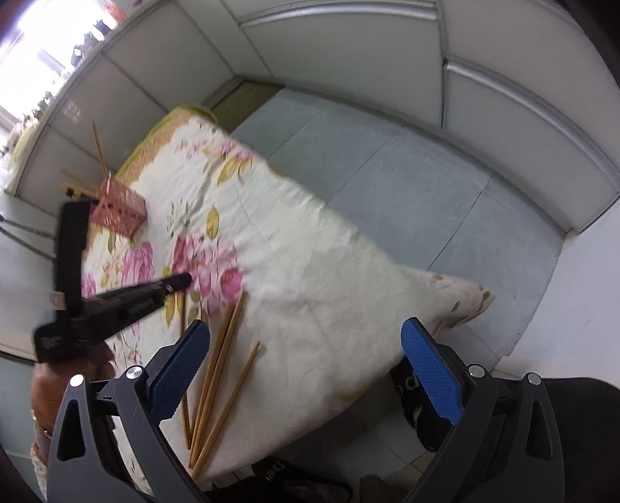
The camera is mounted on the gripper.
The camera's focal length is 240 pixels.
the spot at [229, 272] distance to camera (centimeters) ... 25.0
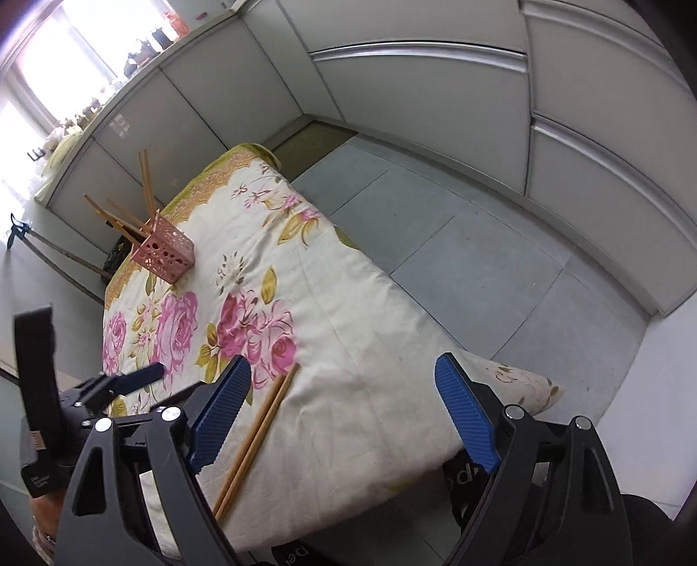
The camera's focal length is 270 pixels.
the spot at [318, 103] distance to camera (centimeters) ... 92.9
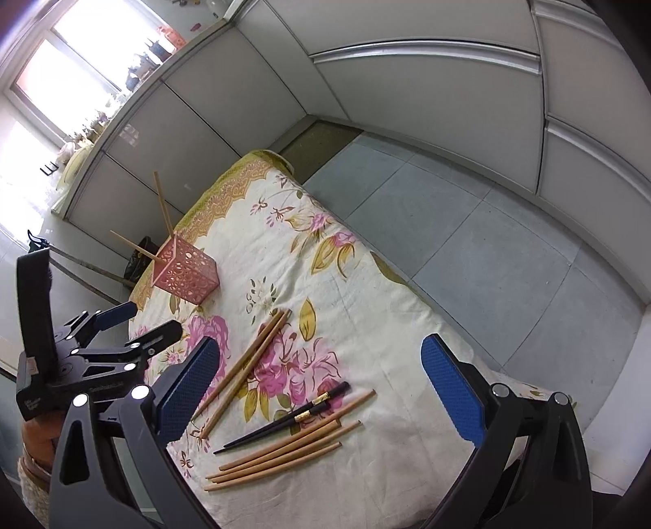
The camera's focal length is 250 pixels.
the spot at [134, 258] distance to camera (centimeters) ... 98.7
